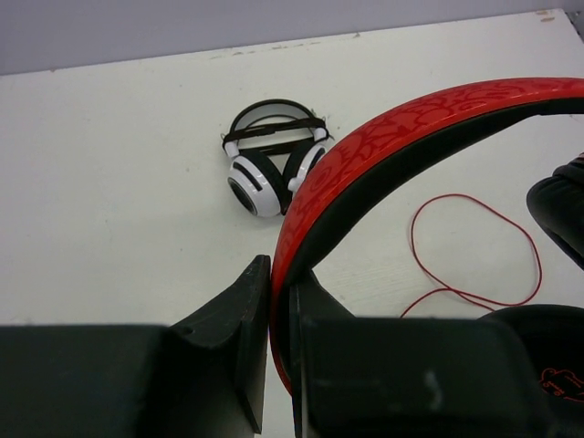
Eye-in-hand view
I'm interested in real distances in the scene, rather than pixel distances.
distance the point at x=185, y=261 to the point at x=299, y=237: 44.2 cm.
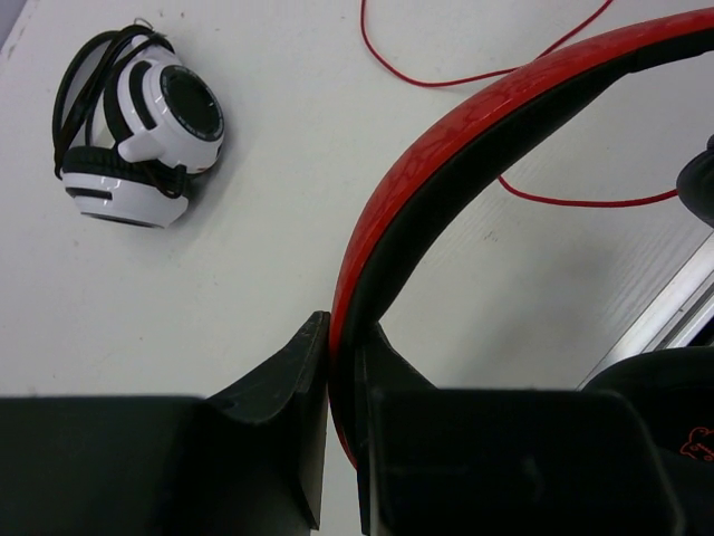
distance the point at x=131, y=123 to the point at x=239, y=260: 14.0 cm.
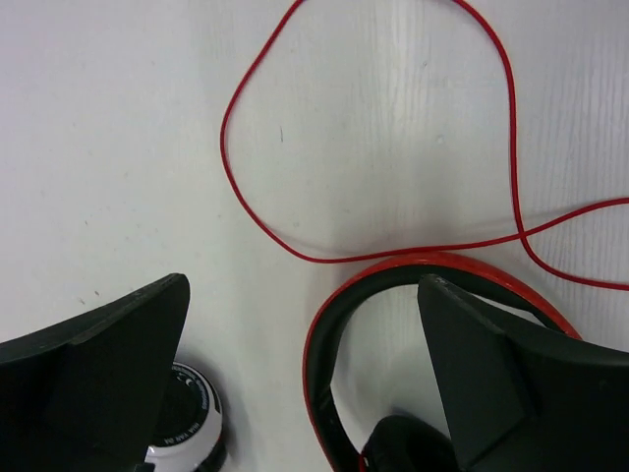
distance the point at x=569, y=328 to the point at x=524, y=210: 6.7 cm.
